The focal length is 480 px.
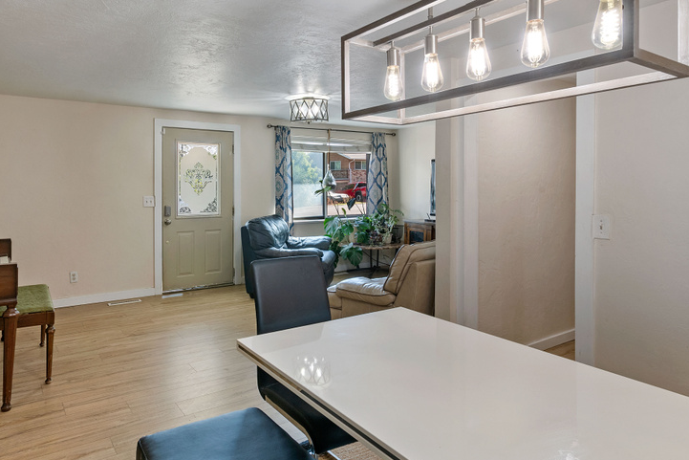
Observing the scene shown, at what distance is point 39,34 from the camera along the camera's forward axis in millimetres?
2610

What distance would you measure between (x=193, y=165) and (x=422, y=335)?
4.55 metres

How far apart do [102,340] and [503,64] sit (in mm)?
3765

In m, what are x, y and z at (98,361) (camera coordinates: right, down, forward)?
(-1.84, 0.97, 3.48)

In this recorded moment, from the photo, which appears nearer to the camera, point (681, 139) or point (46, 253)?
point (681, 139)

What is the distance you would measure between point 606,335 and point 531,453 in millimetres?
2054

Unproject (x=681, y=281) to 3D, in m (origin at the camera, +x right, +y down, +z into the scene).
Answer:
(1.64, 0.24, 2.51)

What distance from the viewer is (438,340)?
1843 mm

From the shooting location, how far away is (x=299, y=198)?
23.3 ft

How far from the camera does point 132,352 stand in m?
3.68

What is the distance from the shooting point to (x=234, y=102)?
501cm

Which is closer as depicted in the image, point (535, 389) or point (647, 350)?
point (535, 389)

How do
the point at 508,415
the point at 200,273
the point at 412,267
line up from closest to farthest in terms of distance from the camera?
1. the point at 508,415
2. the point at 412,267
3. the point at 200,273

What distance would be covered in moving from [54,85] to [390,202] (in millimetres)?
5123

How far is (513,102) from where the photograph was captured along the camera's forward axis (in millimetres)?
1475

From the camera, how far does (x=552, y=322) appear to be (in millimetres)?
4137

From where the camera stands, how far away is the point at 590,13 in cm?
258

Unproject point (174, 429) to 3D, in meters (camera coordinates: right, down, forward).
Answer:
(-0.58, 0.67, 1.62)

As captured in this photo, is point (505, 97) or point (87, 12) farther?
point (505, 97)

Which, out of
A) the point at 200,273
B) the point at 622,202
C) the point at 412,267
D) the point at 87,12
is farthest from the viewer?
the point at 200,273

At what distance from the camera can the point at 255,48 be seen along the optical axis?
299cm

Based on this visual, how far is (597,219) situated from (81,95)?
453 centimetres

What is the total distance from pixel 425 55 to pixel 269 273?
47.2 inches
